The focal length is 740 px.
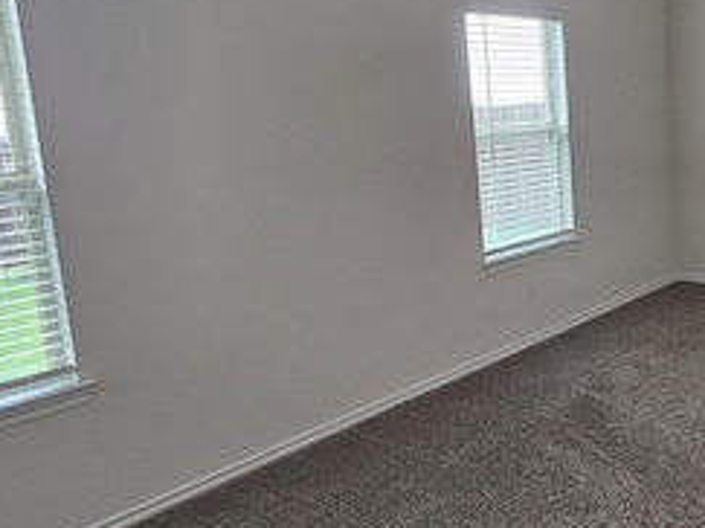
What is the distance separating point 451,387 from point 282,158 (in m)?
1.36

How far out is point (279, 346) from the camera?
308 centimetres

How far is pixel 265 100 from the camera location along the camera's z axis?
9.53 feet

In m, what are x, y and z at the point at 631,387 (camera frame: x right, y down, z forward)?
(1.28, 0.58, 3.23)

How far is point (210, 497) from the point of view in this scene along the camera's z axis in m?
2.87

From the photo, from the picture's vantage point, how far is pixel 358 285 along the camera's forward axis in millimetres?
3279

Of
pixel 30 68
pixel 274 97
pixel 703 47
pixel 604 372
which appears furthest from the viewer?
pixel 703 47

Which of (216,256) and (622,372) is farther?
(622,372)

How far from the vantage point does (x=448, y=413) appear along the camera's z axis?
3.26 meters

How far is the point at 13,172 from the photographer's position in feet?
8.28

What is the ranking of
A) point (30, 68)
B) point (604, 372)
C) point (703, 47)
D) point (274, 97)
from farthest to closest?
point (703, 47) → point (604, 372) → point (274, 97) → point (30, 68)

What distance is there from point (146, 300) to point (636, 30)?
3445 millimetres

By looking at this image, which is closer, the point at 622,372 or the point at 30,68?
the point at 30,68

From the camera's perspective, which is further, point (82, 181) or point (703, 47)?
point (703, 47)

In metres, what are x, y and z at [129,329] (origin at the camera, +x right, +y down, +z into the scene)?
(-0.69, 0.21, 2.73)

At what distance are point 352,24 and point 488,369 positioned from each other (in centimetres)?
179

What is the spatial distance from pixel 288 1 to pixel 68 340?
4.63 feet

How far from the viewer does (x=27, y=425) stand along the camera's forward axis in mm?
2577

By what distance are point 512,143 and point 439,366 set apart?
1242 mm

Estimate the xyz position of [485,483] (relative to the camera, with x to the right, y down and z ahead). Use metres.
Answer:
(0.48, 0.77, 2.61)

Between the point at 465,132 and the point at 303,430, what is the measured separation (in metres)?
1.55

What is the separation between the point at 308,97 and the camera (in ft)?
9.91

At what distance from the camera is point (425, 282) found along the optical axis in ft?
11.5
